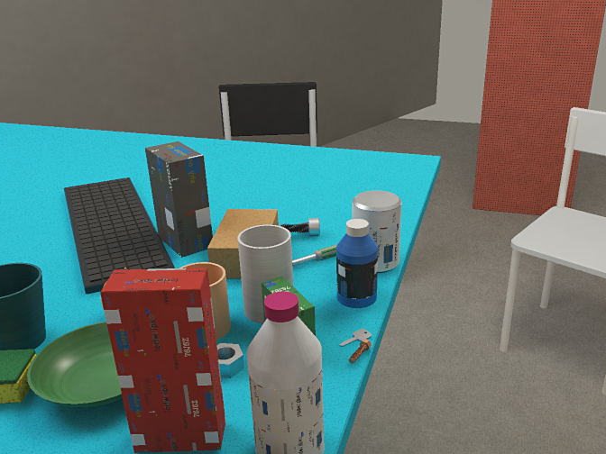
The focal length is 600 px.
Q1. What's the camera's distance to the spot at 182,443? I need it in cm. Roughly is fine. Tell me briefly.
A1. About 60 cm from the camera.

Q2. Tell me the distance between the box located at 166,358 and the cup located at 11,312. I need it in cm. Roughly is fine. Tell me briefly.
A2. Just about 28 cm.

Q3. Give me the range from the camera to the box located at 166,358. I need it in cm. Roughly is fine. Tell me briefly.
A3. Approximately 56 cm.

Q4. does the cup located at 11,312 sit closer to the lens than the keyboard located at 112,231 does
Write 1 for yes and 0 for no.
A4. 1

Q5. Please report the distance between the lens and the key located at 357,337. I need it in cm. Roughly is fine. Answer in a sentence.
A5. The camera is 76 cm from the key located at 357,337.

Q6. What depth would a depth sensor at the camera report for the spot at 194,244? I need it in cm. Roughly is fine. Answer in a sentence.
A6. That's 98 cm.

